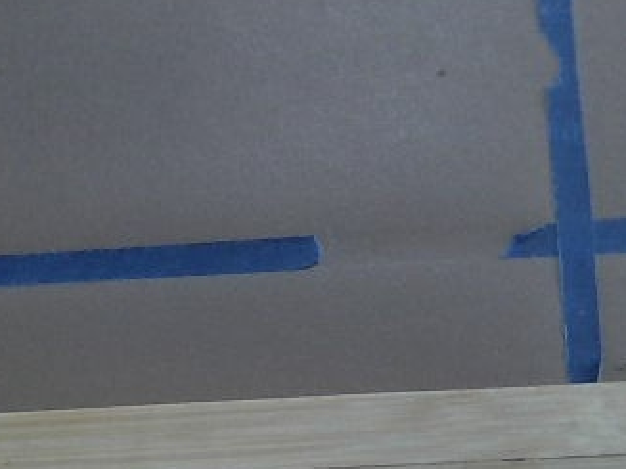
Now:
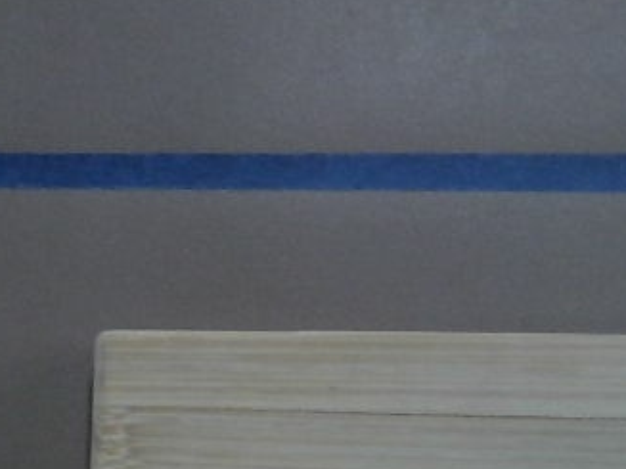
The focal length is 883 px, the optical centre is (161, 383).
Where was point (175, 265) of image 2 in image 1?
out of view
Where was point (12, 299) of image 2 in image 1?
out of view
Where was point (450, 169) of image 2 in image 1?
[120, 261]
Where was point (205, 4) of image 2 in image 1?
out of view
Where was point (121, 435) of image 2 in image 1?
out of view
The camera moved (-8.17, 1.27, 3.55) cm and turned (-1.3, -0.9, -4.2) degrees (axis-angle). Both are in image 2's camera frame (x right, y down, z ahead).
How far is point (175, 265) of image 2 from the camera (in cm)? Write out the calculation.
In image 1: out of view, so can't triangulate
Estimated depth: about 23.8 cm
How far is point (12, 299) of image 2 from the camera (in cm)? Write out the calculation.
In image 1: out of view, so can't triangulate
Estimated depth: about 24.2 cm
